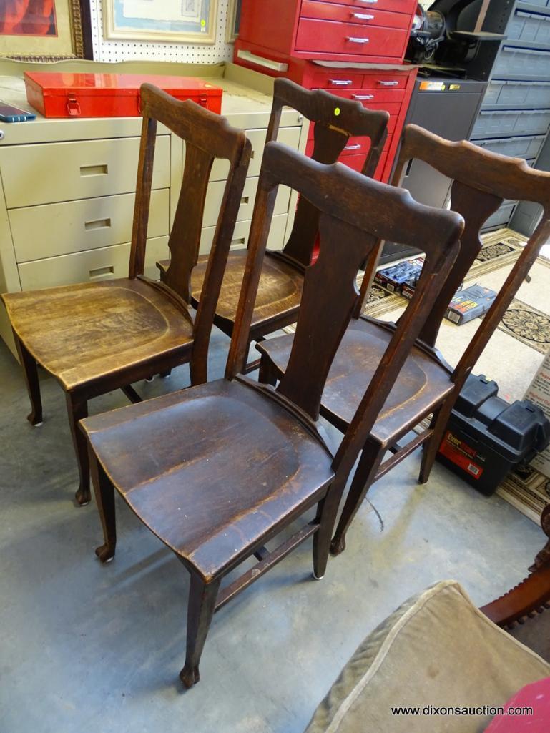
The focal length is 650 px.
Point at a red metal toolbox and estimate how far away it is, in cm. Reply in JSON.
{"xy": [109, 93], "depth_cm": 154.0}
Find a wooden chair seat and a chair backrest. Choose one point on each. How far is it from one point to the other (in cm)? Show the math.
Wooden chair seat: at (210, 468), depth ≈ 116.4 cm
Chair backrest: at (338, 274), depth ≈ 112.4 cm
Offset in the image plane ≈ 41.0 cm
Depth offset = 116.4 − 112.4 = 4.0 cm
Total distance = √(offset in the image plane² + depth offset²) = √(41.0² + 4.0²) = 41.2 cm
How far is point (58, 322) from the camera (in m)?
1.44
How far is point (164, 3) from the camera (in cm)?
192.1
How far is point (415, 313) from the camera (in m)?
1.04
